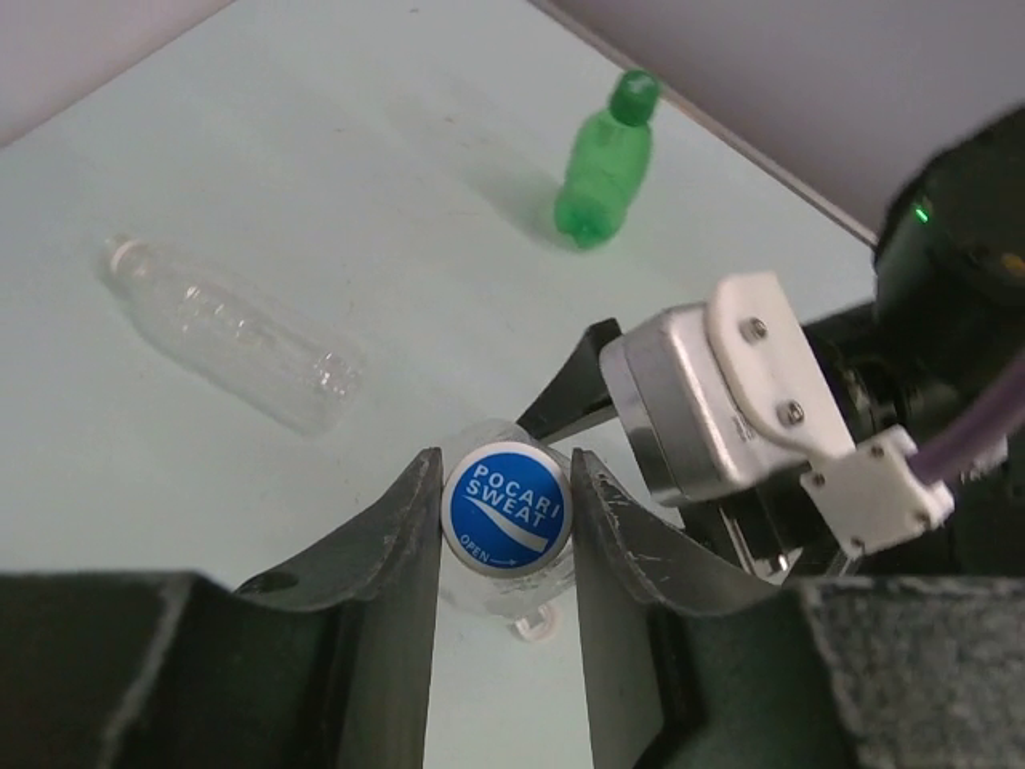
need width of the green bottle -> 6.0 cm
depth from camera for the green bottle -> 45.4 cm
